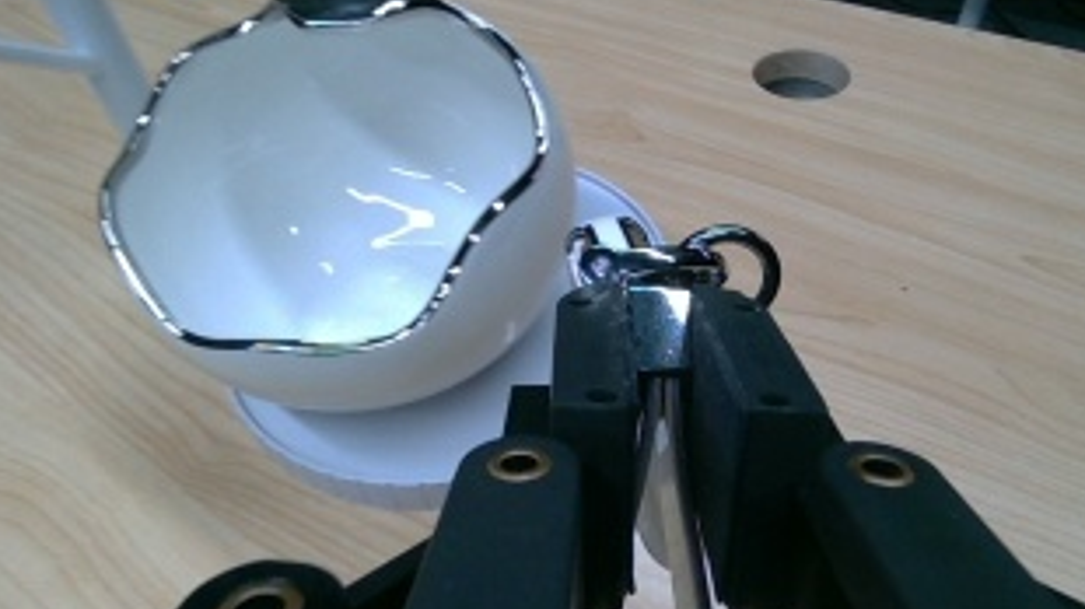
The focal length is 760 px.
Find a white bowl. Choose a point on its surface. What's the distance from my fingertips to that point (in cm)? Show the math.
Where the fingertips would meet: pixel (653, 366), depth ≈ 11.2 cm
White bowl: pixel (341, 187), depth ≈ 27.8 cm
Ahead = object depth − fingertip depth = 27.8 − 11.2 = 16.6 cm
Right of the fingertips ≈ -10.1 cm
Down from the fingertips ≈ -5.6 cm
Distance = √(ahead² + right² + down²) = √(16.6² + (-10.1)² + (-5.6)²) = 20.2 cm
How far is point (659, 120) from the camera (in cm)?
37.4
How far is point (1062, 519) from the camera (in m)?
0.23
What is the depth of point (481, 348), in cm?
22.0
